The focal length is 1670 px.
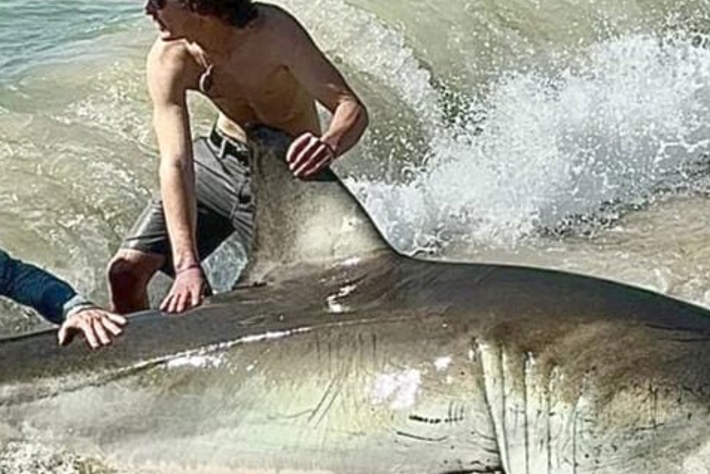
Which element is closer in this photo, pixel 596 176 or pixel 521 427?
pixel 521 427

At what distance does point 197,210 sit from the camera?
553 centimetres

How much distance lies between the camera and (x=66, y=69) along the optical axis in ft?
30.1

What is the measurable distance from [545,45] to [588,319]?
22.3ft

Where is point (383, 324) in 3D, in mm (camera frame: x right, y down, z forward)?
(76, 234, 4497)

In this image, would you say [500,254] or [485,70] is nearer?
[500,254]

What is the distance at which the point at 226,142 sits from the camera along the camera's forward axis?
5602 mm

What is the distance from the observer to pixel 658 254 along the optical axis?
745cm

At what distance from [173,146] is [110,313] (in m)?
0.68

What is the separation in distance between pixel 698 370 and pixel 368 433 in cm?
86

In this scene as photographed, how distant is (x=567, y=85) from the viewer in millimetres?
10148

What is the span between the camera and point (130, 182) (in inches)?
298

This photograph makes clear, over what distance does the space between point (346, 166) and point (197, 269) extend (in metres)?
3.78

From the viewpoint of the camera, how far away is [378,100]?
9.49 m

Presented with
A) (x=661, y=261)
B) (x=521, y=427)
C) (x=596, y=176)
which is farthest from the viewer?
(x=596, y=176)

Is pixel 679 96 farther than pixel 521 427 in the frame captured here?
Yes

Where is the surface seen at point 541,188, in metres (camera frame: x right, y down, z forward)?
(0.93, -0.24, 8.48)

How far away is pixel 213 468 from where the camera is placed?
4.45 m

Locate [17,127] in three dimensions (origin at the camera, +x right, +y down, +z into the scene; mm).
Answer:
(-1635, -531, 8050)

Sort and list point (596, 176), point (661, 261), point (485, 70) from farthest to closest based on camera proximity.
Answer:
point (485, 70), point (596, 176), point (661, 261)

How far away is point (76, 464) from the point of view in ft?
15.0

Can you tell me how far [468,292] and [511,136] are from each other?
4.81 meters

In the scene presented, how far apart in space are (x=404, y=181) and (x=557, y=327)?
4487 millimetres
